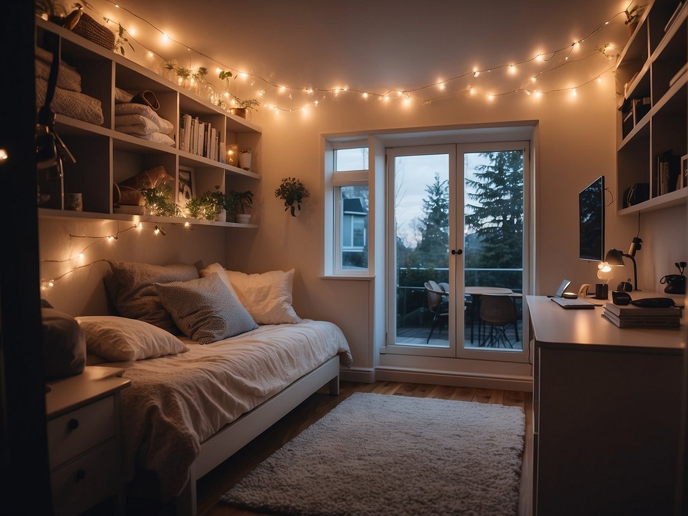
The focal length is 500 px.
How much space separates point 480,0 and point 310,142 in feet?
6.18

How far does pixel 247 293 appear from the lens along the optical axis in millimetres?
3823

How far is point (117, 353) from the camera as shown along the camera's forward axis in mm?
2250

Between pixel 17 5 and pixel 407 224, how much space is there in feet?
12.5

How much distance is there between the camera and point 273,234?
170 inches

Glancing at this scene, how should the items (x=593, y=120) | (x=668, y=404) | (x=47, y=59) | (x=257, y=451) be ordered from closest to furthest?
1. (x=668, y=404)
2. (x=47, y=59)
3. (x=257, y=451)
4. (x=593, y=120)

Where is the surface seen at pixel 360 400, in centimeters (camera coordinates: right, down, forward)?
(12, 102, 356)

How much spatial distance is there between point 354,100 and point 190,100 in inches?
53.3

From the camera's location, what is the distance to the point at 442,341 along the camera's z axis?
4204 millimetres

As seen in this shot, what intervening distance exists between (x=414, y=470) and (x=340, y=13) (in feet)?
8.14

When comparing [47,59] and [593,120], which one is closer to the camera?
[47,59]

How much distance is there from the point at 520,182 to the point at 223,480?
304cm

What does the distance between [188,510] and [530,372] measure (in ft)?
9.29

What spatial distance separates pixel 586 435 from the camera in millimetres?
1521

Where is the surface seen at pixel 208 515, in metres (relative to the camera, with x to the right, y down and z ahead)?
(-0.55, 1.05, 2.05)

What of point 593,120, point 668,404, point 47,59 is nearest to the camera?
point 668,404

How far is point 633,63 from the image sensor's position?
3.25m

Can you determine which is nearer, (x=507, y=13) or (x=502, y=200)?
(x=507, y=13)

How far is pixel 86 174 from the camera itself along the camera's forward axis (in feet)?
8.72

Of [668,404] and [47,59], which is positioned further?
[47,59]

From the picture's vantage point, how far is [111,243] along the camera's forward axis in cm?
304

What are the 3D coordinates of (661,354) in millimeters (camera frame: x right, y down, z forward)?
(936, 284, 1458)

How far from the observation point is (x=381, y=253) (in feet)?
13.9
